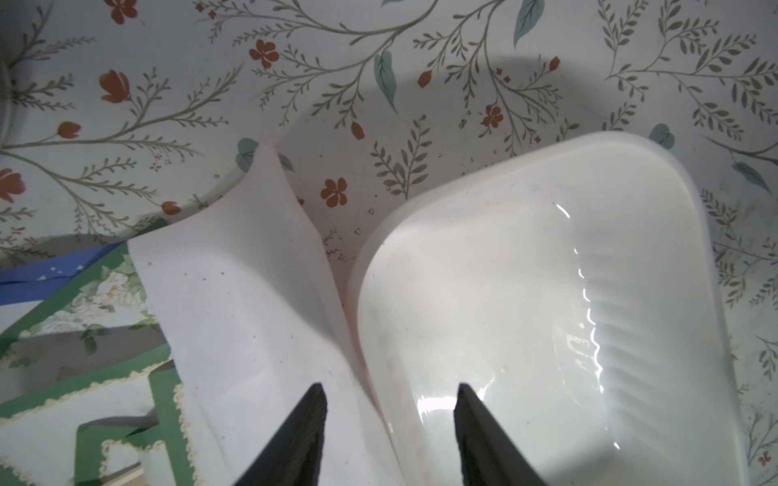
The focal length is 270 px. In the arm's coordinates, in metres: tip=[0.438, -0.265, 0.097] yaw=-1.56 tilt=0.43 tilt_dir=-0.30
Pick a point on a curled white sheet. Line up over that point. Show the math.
Curled white sheet: at (236, 274)
Going straight down, the gripper lands at: (371, 320)
Offset right in the image ≈ -0.080 m
Offset up in the image ≈ 0.029 m
Image right, in the arm's axes = (cos(yaw), sin(yaw)) = (cos(-1.56), sin(-1.56)) = (0.011, -1.000)
Image up, in the arm's axes = (-sin(yaw), cos(yaw)) = (1.000, 0.011)
Move = offset right * image right + offset up * image up = -0.080 * (0.011, -1.000) + 0.029 * (1.000, 0.011) = (0.028, 0.080) m
Goal = tip + move = (0.438, -0.265) + (0.028, 0.080) = (0.466, -0.185) m
Distance to move = sqrt(0.028^2 + 0.080^2) = 0.085 m
Already lined up (within 0.02 m)? 0.085 >= 0.02, so no
